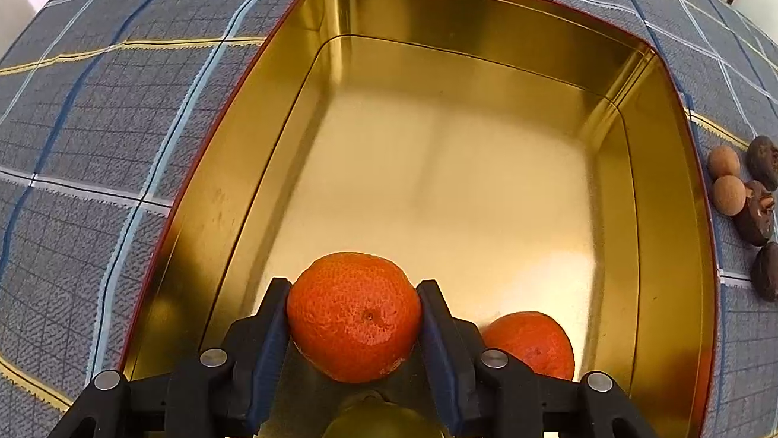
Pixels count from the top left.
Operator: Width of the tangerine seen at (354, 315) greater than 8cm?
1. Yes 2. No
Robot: 2
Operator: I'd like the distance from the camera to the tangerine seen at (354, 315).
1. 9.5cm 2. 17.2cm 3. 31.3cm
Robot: 1
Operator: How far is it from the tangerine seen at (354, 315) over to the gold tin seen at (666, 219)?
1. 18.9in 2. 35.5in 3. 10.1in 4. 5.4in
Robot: 4
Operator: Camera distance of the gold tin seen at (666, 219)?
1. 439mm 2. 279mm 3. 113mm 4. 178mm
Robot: 3
